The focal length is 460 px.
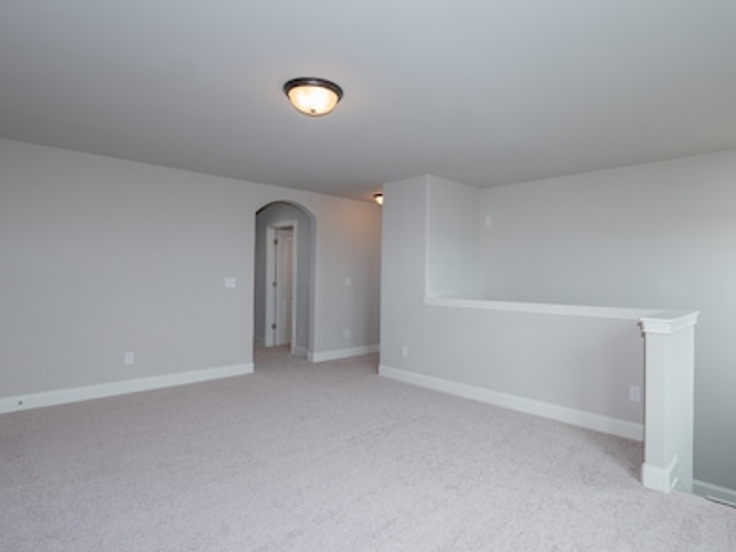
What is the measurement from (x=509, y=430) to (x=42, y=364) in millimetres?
4234

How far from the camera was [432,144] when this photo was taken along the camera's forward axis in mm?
3987

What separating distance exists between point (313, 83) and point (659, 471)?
305cm

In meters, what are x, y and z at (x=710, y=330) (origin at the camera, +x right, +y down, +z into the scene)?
(3.12, 0.49, 3.95)

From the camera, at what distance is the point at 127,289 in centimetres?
495

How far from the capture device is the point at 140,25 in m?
2.23

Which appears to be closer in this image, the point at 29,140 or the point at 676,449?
the point at 676,449

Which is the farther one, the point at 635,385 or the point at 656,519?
the point at 635,385

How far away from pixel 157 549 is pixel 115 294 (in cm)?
331

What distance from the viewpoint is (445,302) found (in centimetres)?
495

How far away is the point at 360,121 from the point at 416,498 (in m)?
2.58

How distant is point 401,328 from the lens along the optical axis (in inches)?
214

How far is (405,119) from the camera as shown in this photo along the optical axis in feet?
11.1

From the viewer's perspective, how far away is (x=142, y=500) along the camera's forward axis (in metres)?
2.63

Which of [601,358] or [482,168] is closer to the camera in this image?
[601,358]

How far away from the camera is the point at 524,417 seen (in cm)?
398

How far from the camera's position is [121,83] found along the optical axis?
9.58 feet

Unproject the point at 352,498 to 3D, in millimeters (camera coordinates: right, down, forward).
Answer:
(-67, 1230, 2586)

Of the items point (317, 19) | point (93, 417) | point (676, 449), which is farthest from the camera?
point (93, 417)

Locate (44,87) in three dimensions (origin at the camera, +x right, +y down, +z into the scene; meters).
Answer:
(-2.02, -1.19, 3.05)

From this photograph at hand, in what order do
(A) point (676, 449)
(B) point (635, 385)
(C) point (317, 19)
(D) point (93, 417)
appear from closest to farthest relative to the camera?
(C) point (317, 19), (A) point (676, 449), (B) point (635, 385), (D) point (93, 417)

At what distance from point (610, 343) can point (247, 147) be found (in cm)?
356

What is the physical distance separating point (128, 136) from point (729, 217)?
5.26m
